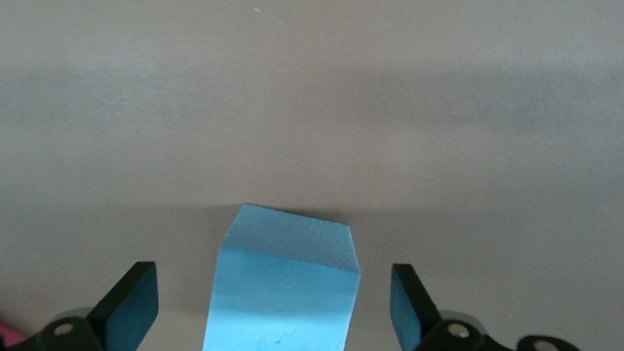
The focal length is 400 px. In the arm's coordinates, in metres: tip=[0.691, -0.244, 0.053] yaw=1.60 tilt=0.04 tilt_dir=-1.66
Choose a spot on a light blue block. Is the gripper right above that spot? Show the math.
Light blue block: pixel (287, 270)
Where the gripper would land: (273, 286)
Offset right in the picture ≈ 0.006 m
Offset up in the picture ≈ 0.007 m
Picture right, in the arm's axes = (cos(yaw), sin(yaw)) = (cos(1.60), sin(1.60)) = (-0.029, 1.000)
Picture up, in the arm's axes = (-sin(yaw), cos(yaw)) = (-1.000, -0.029)
Move = offset right * picture right + offset up * picture up = 0.006 * (-0.029, 1.000) + 0.007 * (-1.000, -0.029) = (-0.007, 0.006) m
Goal = tip + move = (0.691, -0.244) + (-0.007, 0.006) = (0.684, -0.238) m
Distance to move = sqrt((-0.007)^2 + 0.006^2) = 0.009 m
Lined up (within 0.02 m)? 0.009 < 0.02, so yes
